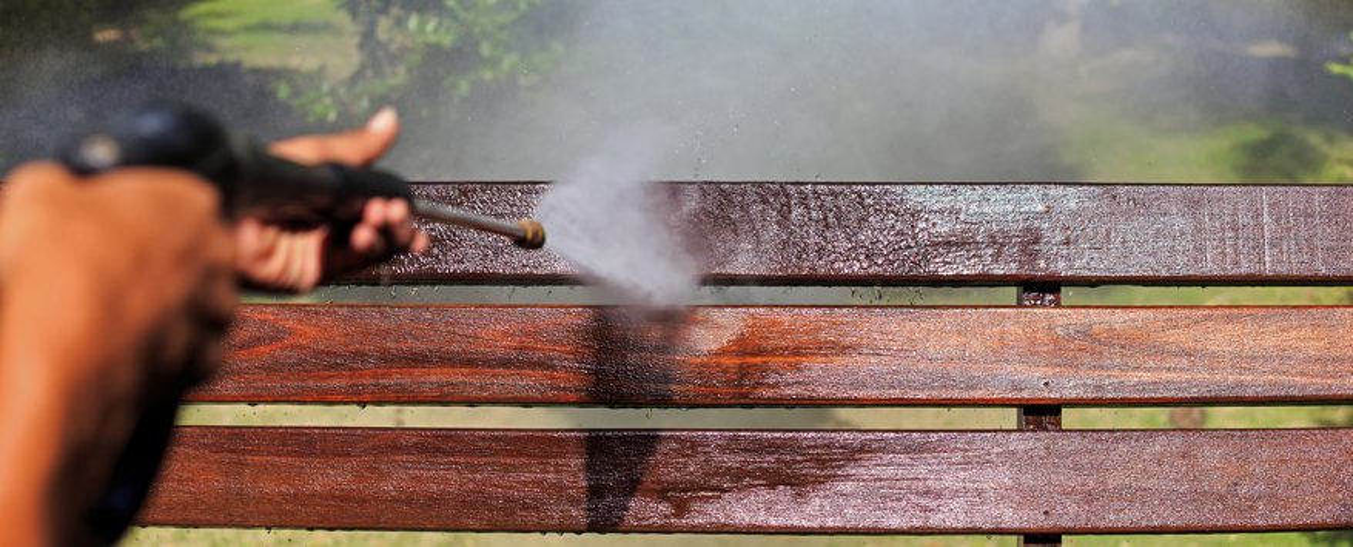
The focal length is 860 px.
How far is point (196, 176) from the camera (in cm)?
68.7
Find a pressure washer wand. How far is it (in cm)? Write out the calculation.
Position in the image: (259, 173)
Endpoints: (79, 140), (541, 238)
Size in pixels = √((541 − 79)² + (238 − 140)²) = 472 px
Actual size ≈ 40.0 cm
Distance from the camera = focal length × actual size ÷ size in pixels = 860 × 40.0 ÷ 472 = 72.9 cm
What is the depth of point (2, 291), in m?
0.593
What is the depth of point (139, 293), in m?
0.621
